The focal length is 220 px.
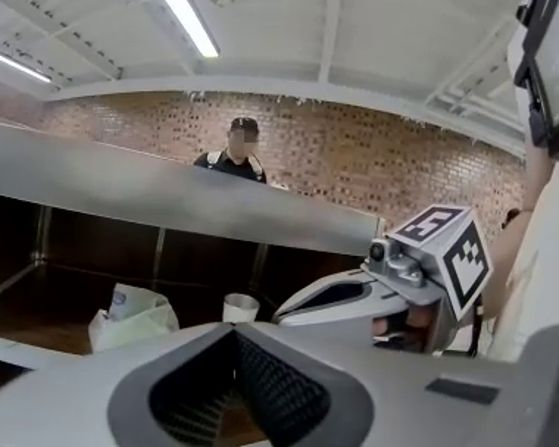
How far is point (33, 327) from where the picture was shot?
20.3cm

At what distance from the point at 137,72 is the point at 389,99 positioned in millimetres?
3300

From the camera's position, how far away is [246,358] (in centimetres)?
9.5

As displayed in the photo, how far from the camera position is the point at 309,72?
2.339m

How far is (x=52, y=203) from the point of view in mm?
153

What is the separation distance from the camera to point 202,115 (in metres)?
2.348

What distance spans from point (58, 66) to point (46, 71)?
0.870 feet

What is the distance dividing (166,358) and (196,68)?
3165 mm

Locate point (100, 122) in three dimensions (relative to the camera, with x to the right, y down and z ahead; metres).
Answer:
(-2.473, -1.474, 2.320)

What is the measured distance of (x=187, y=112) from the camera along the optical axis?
92.31 inches

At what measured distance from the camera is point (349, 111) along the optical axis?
236.5 centimetres

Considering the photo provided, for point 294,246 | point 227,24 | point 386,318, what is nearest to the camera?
point 386,318

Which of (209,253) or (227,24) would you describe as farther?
(227,24)

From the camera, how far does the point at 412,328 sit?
17.2 cm

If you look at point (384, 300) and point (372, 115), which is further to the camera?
point (372, 115)

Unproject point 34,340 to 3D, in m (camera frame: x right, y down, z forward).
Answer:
(-0.352, 0.188, 0.184)

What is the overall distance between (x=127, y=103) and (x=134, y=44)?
2.656 ft

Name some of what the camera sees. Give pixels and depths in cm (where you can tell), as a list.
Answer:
- white bag [130,316]: 27.8 cm
- white cup [241,308]: 43.4 cm
- person [241,146]
